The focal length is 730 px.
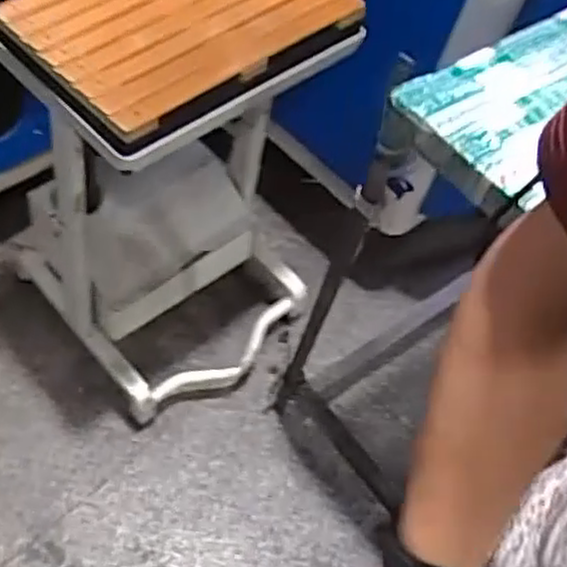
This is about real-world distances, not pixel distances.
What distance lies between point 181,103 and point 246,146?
0.584 m

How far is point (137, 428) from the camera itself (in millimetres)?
1290

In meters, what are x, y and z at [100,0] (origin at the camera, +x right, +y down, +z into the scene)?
(-0.228, -0.347, 0.875)

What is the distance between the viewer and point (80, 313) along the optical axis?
1215mm

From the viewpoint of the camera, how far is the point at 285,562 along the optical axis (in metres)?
1.211

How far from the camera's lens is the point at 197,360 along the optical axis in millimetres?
1410

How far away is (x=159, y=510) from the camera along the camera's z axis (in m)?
1.214

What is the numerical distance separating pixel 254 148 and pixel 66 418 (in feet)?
2.002

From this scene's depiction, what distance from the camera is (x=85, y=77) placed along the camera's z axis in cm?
79.5

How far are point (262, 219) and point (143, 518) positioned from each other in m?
0.644

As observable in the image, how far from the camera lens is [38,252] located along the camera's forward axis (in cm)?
131.9

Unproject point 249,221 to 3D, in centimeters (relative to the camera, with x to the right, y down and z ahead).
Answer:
(-7.9, -12.3, 148.4)

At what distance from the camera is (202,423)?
131.8cm

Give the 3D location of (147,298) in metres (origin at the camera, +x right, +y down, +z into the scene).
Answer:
(-0.237, 0.026, 1.228)

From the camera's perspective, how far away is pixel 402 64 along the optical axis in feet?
3.758
